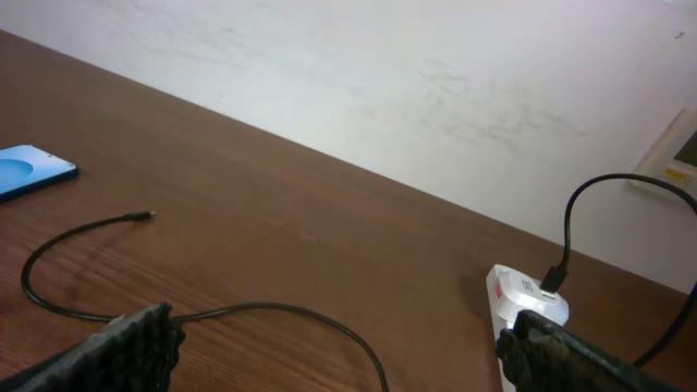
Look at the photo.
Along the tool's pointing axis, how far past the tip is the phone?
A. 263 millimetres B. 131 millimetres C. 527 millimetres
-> A. 263 millimetres
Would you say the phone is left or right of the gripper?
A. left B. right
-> A. left
